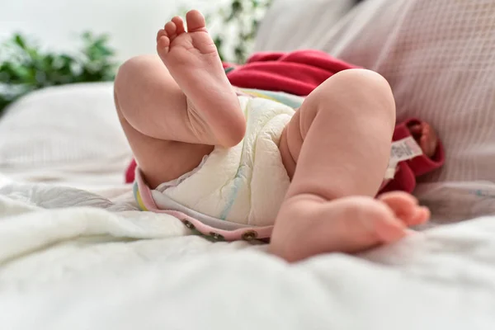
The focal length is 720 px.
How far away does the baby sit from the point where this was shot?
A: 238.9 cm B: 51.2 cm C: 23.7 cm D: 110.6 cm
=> B
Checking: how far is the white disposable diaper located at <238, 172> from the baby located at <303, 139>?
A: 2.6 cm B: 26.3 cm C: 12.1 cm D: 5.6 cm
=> D
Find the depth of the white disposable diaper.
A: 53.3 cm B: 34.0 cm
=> A
